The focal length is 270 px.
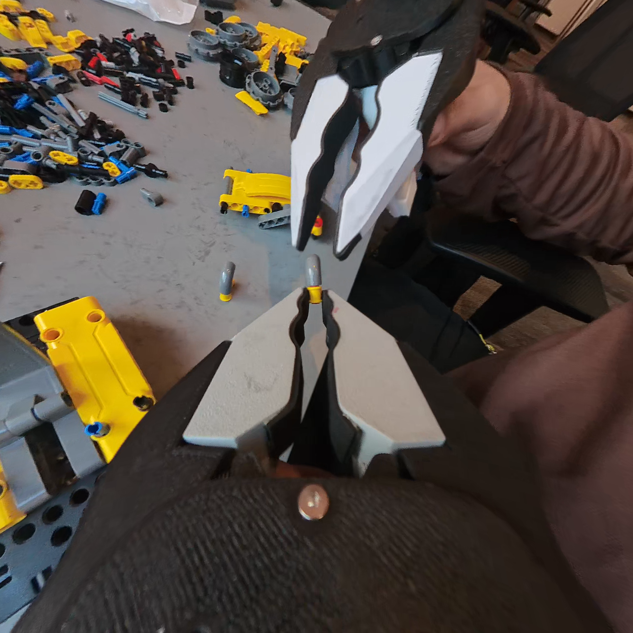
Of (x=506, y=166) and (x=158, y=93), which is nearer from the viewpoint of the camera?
(x=506, y=166)

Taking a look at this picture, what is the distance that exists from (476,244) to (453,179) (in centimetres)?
9.3

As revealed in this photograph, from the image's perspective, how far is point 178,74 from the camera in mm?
275

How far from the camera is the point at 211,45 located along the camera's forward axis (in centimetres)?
29.9

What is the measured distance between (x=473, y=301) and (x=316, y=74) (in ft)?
4.110

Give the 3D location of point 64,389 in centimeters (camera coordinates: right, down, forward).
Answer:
(-10.0, 2.9, 10.5)

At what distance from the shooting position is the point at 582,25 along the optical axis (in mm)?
861

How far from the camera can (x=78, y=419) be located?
0.343ft

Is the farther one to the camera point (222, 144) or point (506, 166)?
point (222, 144)

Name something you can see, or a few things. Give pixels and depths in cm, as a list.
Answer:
- grey table [171,256]: 18.4 cm

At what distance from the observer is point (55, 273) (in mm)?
158

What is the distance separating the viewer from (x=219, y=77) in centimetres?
29.8

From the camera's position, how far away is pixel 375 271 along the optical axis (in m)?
0.356

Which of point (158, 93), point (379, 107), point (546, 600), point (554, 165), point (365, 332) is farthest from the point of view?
point (158, 93)

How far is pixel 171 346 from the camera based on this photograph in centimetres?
15.7

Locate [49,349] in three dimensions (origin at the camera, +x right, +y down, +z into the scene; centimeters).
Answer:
(-11.3, 1.4, 11.2)

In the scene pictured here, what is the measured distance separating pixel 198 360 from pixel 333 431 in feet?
0.366

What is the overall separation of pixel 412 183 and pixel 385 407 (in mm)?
141
